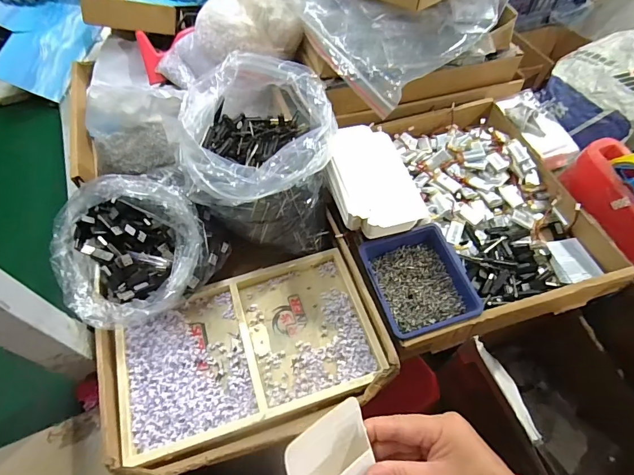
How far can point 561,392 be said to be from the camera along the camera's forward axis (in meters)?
1.101

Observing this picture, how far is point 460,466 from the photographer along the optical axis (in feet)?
0.879

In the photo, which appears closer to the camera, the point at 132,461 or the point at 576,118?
the point at 132,461

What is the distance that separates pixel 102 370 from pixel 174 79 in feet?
1.773

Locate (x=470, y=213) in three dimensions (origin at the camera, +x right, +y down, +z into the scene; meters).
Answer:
(0.234, -0.037, 0.602)

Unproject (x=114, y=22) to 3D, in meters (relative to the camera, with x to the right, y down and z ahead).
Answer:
(-0.393, -0.416, 0.751)

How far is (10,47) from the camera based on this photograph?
793 mm

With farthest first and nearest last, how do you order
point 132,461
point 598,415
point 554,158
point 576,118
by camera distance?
point 576,118 > point 598,415 > point 554,158 > point 132,461

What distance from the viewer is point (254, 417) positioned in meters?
0.461

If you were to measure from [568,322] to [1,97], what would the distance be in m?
1.518

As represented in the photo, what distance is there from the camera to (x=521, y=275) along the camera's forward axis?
0.559 m

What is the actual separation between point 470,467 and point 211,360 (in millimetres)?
347

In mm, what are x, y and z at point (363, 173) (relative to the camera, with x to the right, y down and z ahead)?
(62, -87, 532)

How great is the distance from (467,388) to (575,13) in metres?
1.793

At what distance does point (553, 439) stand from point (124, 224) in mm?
1110

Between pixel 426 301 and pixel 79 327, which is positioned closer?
pixel 79 327

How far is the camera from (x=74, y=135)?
67.3 centimetres

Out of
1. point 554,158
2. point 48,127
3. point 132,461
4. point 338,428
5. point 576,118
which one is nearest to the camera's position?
point 338,428

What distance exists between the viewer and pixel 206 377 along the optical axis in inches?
19.64

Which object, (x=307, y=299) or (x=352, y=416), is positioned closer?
(x=352, y=416)

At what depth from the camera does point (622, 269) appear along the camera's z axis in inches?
21.15

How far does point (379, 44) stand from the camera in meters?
0.616

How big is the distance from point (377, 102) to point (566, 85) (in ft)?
3.141
